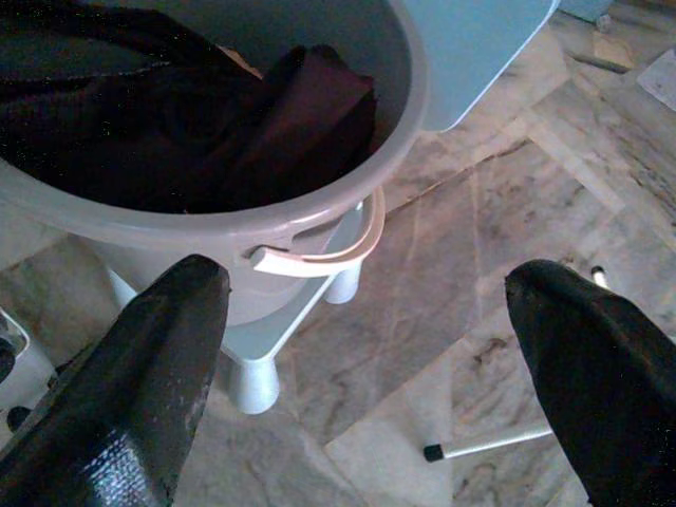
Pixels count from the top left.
depth to the spot at pixel (391,91) - 32 centimetres.
depth to the spot at pixel (398,396) - 75 centimetres.
depth to the spot at pixel (322,414) - 72 centimetres.
depth to the spot at pixel (114,156) - 25 centimetres.
depth to the spot at pixel (612,469) - 7 centimetres.
depth to the spot at pixel (559,133) - 110 centimetres.
dist the spot at pixel (612,469) to the spot at pixel (391,91) - 30 centimetres.
camera-to-spot at pixel (538,188) distance - 100 centimetres.
